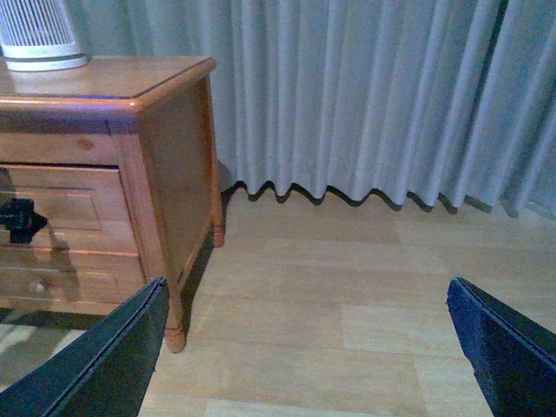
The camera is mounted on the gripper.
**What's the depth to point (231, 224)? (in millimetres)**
1112

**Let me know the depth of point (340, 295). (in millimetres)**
840

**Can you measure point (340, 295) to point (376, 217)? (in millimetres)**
396

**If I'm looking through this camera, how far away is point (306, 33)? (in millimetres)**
929

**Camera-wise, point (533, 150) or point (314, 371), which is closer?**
point (314, 371)

